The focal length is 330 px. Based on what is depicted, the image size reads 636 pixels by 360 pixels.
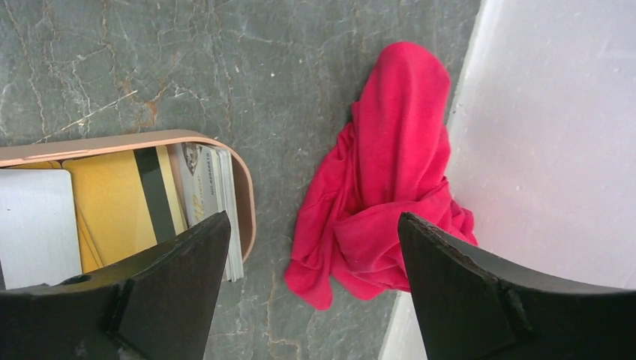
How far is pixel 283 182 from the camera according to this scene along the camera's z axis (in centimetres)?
27.3

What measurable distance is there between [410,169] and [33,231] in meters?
0.242

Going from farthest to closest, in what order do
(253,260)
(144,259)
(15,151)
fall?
(253,260) > (15,151) > (144,259)

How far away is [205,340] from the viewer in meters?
0.117

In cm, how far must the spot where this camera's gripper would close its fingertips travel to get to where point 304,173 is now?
13.4

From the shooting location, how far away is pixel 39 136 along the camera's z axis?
18.0 cm

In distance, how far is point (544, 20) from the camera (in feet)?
1.037

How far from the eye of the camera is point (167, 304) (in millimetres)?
87

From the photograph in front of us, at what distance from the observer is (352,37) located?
27.0 cm

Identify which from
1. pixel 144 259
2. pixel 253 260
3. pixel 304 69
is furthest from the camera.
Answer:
pixel 253 260

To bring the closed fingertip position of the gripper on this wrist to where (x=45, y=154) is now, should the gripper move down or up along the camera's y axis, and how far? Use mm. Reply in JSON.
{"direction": "up", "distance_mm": 29}

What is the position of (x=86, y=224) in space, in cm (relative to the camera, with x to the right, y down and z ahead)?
(-13.4, 2.5, 18.8)

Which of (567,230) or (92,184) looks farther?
(567,230)

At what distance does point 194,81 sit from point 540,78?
32.0 cm

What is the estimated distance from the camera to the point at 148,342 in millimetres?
78

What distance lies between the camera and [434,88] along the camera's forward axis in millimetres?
271

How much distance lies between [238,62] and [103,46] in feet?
0.263

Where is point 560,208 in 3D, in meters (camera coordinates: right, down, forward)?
(0.224, 0.025, 0.294)

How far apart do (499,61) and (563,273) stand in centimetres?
22.2

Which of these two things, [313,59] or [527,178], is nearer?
[313,59]

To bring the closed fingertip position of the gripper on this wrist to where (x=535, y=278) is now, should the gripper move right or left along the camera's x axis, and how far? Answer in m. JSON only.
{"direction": "right", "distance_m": 0.052}

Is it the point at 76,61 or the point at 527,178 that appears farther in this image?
the point at 527,178

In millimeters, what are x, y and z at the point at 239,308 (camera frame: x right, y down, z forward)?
(-68, 112, 285)

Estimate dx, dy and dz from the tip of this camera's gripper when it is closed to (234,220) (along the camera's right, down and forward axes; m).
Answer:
(-0.048, 0.007, 0.046)

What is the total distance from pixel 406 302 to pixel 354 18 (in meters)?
0.336

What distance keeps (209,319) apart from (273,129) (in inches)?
6.40

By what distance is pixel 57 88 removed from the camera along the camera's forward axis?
17.9 cm
